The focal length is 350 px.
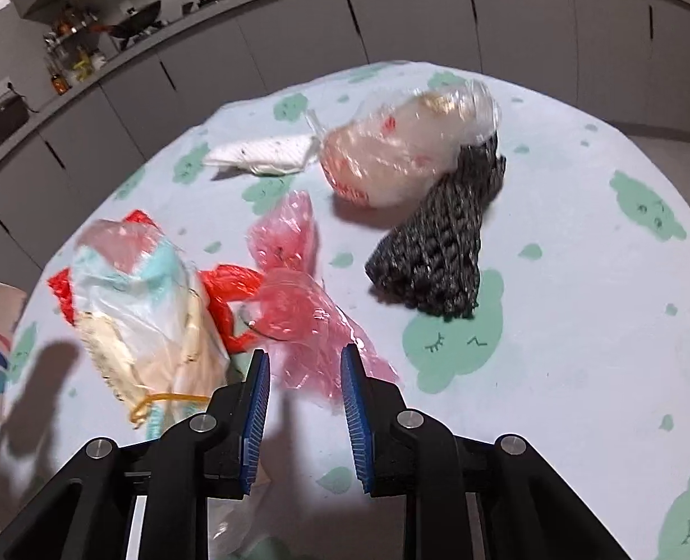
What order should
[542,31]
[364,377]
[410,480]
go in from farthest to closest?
1. [542,31]
2. [364,377]
3. [410,480]

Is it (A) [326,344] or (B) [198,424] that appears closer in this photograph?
(B) [198,424]

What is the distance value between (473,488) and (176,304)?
0.12 meters

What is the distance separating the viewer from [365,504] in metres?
0.11

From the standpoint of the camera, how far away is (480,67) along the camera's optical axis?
3.429 feet

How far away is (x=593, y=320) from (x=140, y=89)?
1.75 meters

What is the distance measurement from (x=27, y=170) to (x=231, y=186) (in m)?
1.32

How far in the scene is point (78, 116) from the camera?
1.09 m

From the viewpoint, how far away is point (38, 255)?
0.97 metres

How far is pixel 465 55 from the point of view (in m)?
1.02

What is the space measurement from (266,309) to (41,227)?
1448 mm

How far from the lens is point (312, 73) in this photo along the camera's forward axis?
1.16m

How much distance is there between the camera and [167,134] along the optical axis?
1425mm

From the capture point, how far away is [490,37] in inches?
37.04

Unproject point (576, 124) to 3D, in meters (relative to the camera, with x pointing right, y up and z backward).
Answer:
(0.200, 0.126, -0.221)

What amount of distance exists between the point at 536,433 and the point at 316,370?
0.321 ft

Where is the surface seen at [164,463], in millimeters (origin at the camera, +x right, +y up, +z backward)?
(-37, -40, -59)

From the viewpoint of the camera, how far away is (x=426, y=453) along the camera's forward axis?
0.07 meters

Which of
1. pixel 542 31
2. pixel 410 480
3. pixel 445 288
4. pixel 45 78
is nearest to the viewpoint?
pixel 410 480

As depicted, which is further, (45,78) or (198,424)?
(45,78)

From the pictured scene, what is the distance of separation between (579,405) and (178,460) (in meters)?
0.14

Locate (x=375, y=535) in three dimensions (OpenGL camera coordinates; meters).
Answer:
(0.015, -0.095, -0.103)

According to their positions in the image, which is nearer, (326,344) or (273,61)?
(326,344)
